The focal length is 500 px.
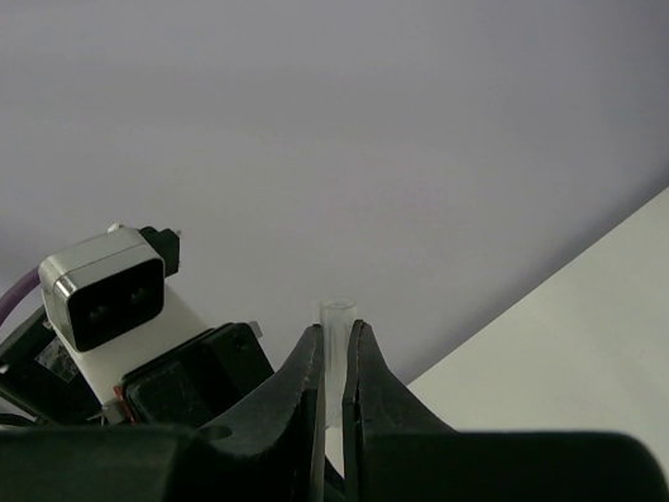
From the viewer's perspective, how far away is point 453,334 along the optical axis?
2.310ft

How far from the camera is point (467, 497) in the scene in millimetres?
30

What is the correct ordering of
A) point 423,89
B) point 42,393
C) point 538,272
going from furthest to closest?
point 538,272 → point 423,89 → point 42,393

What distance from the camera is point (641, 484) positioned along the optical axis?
0.099 feet

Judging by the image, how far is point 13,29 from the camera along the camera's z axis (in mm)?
505

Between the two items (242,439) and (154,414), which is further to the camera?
(154,414)

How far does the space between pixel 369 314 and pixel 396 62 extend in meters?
0.320

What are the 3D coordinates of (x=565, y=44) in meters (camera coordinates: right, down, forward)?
(0.265, -0.236, 0.566)

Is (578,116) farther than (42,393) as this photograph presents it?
Yes

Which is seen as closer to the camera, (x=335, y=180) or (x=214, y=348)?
(x=214, y=348)

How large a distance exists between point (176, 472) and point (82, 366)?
0.214 m

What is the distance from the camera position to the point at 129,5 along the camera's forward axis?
50.7 centimetres

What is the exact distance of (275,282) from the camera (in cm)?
65.0

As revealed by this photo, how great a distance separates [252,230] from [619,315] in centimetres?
43.8

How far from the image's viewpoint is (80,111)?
540mm

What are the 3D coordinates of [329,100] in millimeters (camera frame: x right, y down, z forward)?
(-5, -168, 568)

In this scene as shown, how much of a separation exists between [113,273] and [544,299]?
1.875 ft

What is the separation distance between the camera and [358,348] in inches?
4.72

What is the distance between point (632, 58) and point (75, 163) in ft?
2.127

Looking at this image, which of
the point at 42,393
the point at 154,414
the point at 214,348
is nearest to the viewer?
the point at 154,414

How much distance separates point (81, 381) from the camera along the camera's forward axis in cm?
26.2

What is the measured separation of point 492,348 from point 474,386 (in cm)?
5.8

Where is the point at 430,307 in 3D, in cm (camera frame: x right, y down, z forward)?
(13.3, 7.9, 68.4)
